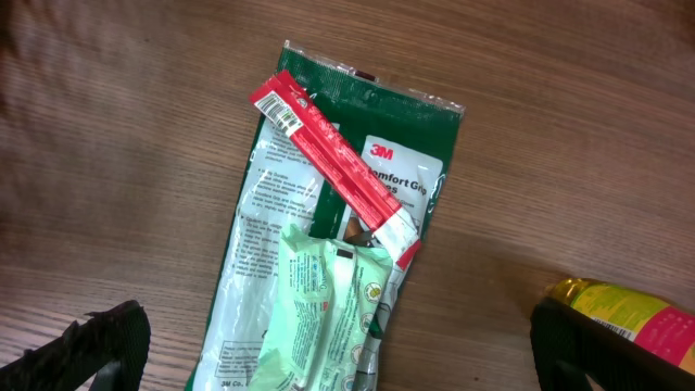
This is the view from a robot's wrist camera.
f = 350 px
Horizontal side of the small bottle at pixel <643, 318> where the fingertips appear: left
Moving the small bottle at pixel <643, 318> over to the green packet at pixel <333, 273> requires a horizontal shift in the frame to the left.
